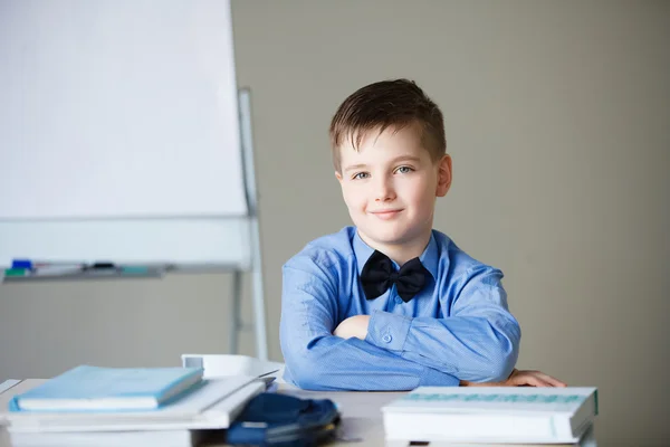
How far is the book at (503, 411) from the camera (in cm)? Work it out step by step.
Edges: (383, 415), (597, 415)
True span parallel to the image plane ≈ 21.8 cm
Apparent span = 597 - 383 = 214 px
Focal length ≈ 1320 px
Depth = focal length * true span / apparent span = 1320 * 21.8 / 214 = 134.5 cm
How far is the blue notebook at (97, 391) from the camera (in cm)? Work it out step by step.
Edges: (15, 399), (202, 369)
True span parallel to the image plane ≈ 19.8 cm
Apparent span = sqrt((202 - 15)^2 + (399 - 369)^2) = 189 px
Depth = focal length * true span / apparent span = 1320 * 19.8 / 189 = 138.3 cm
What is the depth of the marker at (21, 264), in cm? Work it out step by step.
Edges: (11, 264), (33, 264)
True span parallel to the image plane ≈ 4.0 cm
Apparent span = 33 - 11 = 22 px
Depth = focal length * true span / apparent span = 1320 * 4.0 / 22 = 240.0 cm
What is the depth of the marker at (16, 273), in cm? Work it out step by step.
Edges: (4, 272), (27, 272)
True span parallel to the image plane ≈ 4.1 cm
Apparent span = 27 - 4 = 23 px
Depth = focal length * true span / apparent span = 1320 * 4.1 / 23 = 235.3 cm
